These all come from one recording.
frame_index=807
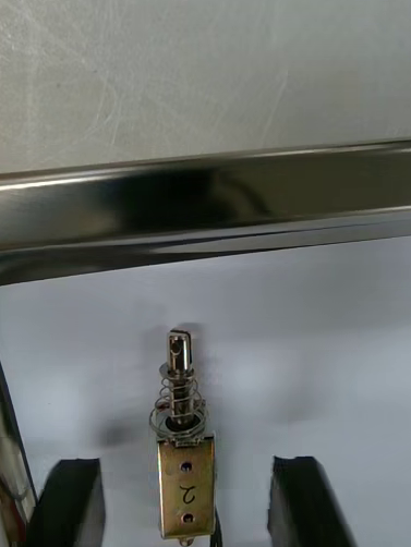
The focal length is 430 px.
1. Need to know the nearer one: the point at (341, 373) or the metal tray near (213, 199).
metal tray near (213, 199)
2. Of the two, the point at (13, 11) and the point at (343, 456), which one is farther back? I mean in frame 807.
point at (343, 456)
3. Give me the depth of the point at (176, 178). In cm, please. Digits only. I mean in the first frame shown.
6.8
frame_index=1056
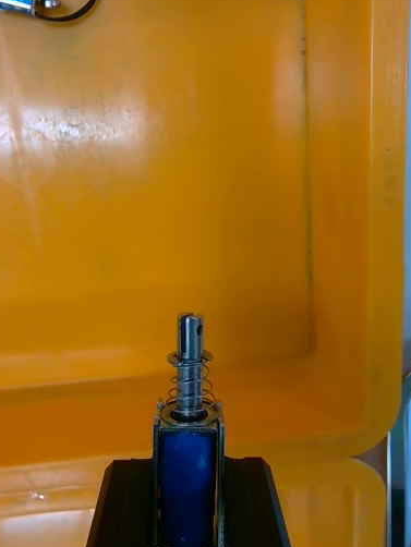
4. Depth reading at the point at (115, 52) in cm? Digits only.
21.4
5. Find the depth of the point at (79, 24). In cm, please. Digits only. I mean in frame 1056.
20.9
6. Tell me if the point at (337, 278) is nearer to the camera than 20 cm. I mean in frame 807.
Yes.
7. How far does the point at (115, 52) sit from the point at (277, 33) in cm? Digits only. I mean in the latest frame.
8.3
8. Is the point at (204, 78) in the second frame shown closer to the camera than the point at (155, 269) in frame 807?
No.
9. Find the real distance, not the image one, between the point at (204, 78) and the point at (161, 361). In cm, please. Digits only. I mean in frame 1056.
16.1
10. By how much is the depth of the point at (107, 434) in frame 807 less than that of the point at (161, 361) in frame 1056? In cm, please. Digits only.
14.8
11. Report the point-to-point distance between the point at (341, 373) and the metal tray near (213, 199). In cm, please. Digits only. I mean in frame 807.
7.0
